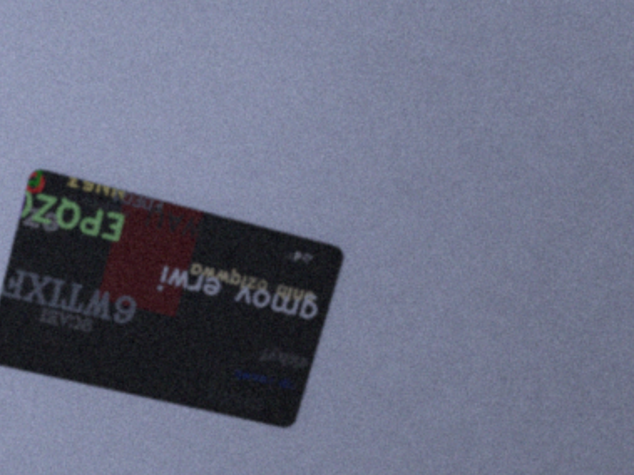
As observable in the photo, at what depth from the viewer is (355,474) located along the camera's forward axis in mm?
288

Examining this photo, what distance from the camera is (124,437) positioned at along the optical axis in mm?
276

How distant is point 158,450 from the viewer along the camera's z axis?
278 mm

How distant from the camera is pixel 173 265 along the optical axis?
0.880ft

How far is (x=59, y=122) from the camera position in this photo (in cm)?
25.8

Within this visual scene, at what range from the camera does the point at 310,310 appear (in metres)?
0.28

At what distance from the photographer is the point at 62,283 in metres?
0.27

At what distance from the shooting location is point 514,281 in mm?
284

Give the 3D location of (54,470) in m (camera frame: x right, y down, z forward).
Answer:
(-0.072, 0.064, 0.275)

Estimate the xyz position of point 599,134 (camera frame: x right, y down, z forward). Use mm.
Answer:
(79, -29, 279)
